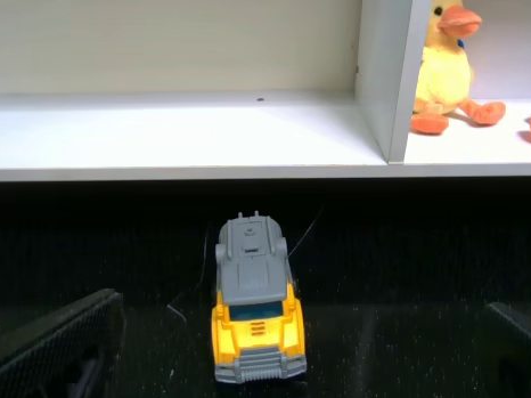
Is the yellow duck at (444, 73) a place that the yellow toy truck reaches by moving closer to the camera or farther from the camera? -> farther
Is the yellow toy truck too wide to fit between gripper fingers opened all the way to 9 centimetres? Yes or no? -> No
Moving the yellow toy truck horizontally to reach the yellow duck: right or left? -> right
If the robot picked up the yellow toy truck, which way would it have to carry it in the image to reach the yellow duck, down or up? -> up
